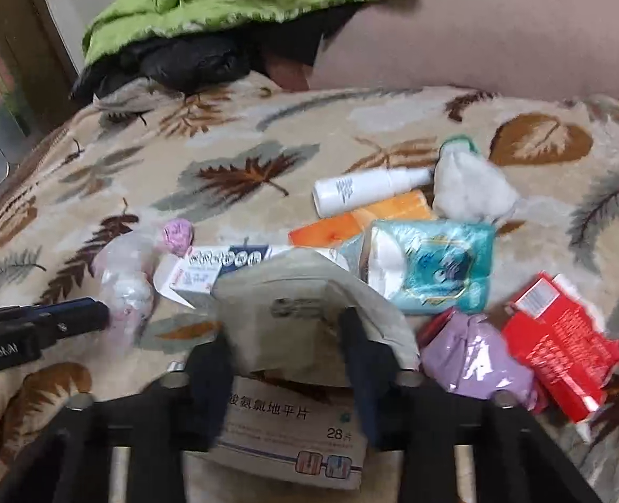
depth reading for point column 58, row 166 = 0.47 meters
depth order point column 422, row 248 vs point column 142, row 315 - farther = point column 142, row 315
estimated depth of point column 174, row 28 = 0.41 meters
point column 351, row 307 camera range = 0.12 meters
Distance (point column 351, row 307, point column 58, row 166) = 0.63 meters
